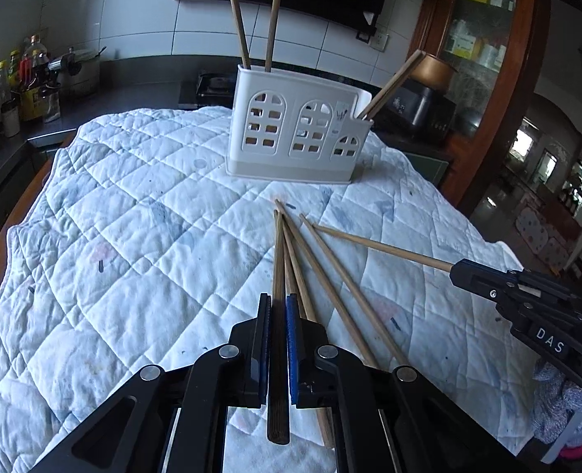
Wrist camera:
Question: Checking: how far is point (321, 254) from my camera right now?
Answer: Around 0.261 m.

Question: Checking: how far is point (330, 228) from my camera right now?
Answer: Around 0.290 m.

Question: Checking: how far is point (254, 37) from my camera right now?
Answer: Around 0.834 m.

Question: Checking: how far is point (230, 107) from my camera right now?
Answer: Around 0.640 m.

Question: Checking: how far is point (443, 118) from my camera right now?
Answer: Around 0.872 m.

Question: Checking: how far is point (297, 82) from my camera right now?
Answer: Around 0.257 m.

